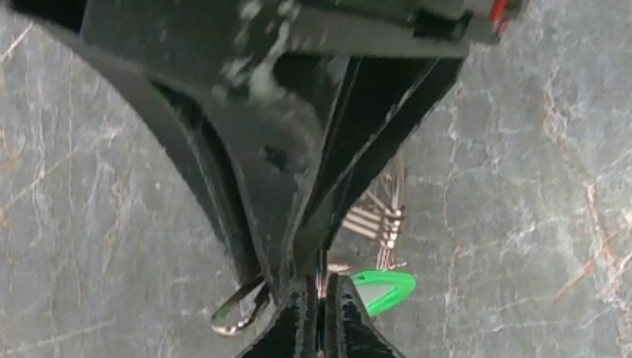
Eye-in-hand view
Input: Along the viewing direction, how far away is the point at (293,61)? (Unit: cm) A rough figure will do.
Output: 9 cm
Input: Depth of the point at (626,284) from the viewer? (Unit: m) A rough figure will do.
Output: 0.24 m
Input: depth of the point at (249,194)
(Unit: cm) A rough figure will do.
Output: 13 cm
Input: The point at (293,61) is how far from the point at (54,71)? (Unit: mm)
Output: 289 mm
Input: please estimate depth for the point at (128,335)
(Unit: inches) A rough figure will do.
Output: 12 in
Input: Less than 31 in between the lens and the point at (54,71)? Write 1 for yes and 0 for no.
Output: 1
